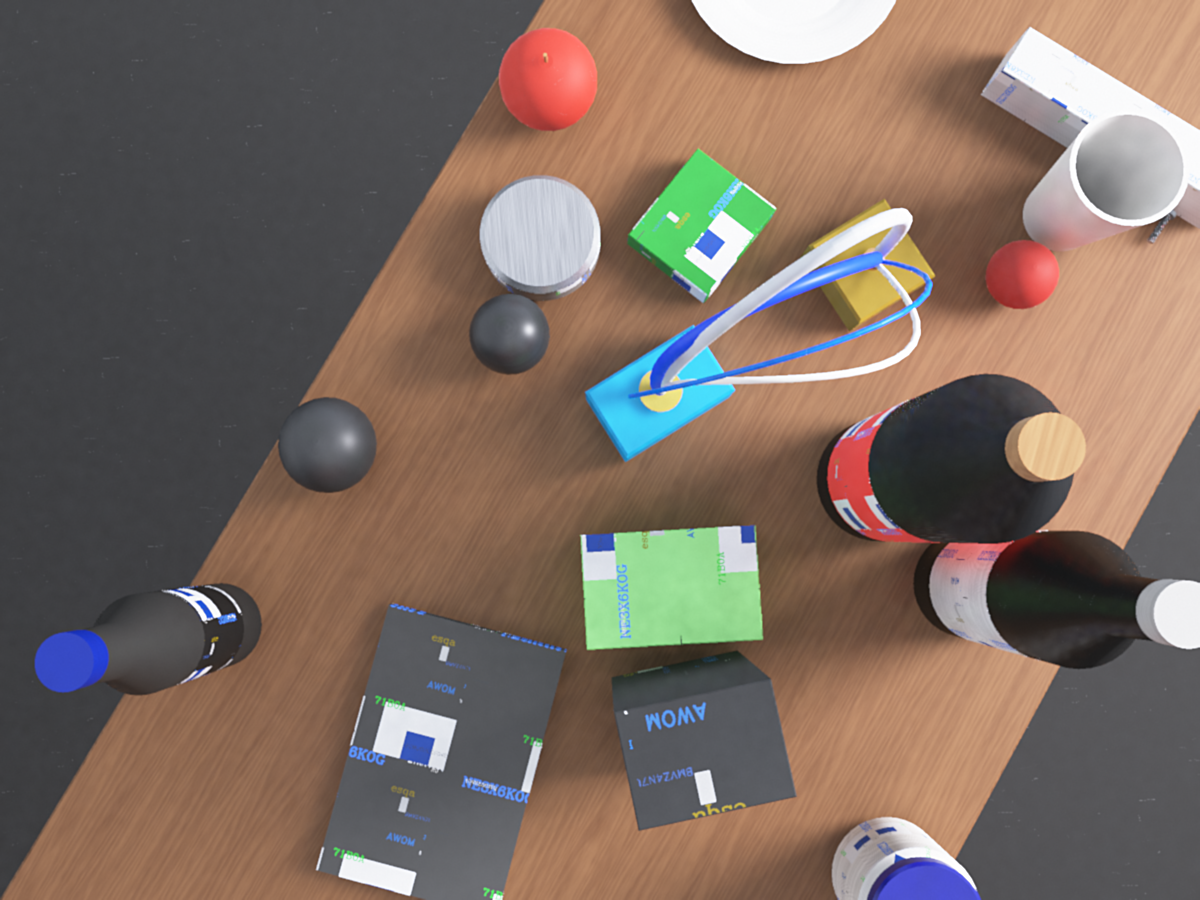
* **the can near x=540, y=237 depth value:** 77.9 centimetres.
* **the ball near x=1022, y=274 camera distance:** 76.5 centimetres.
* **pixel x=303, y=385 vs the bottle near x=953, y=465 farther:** Pixel x=303, y=385.
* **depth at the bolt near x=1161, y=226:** 80.8 centimetres.
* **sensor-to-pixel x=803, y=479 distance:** 80.1 centimetres.
